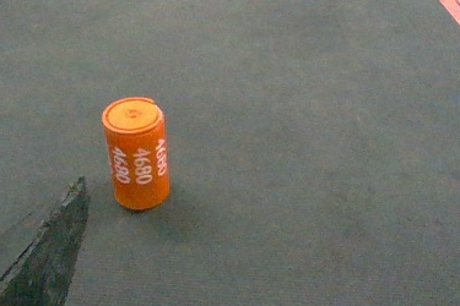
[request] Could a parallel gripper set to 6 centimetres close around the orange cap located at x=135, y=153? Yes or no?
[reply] Yes
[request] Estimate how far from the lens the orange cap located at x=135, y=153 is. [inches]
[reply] About 14.2 inches.
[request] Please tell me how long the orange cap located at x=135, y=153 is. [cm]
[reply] 9.1 centimetres or so.
